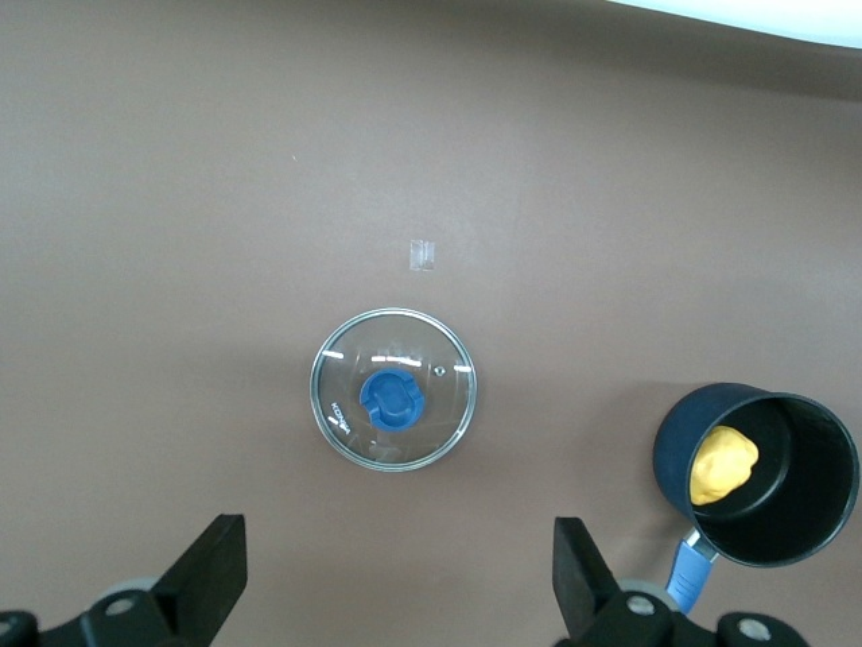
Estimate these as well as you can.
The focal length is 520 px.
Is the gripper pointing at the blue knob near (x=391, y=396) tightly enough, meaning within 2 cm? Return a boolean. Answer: false
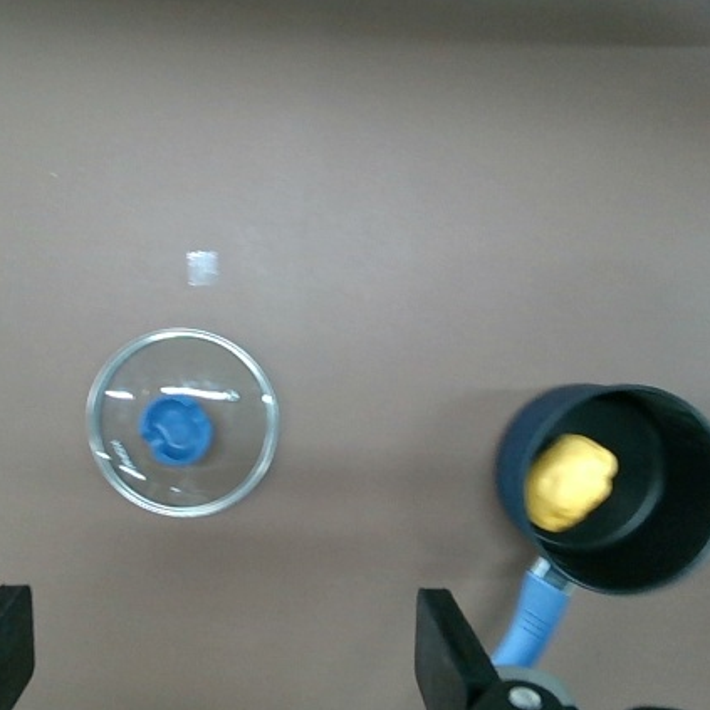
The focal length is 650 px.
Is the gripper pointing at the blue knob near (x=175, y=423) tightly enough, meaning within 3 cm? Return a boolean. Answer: false
